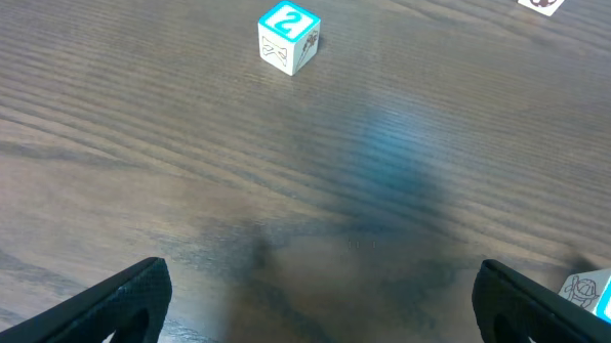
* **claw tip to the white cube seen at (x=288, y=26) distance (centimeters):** 16.2
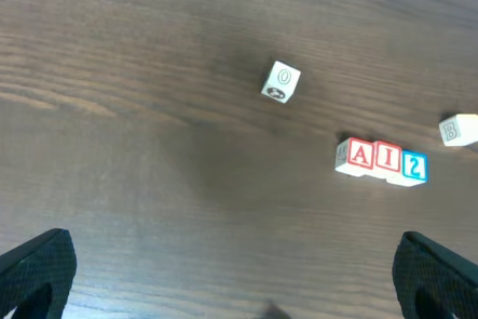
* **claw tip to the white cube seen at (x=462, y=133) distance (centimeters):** 40.0
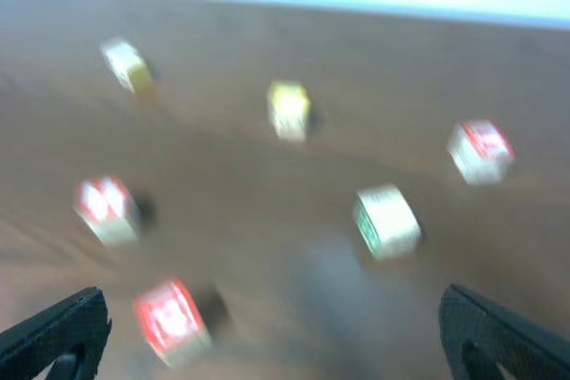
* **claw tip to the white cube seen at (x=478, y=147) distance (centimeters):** 26.7
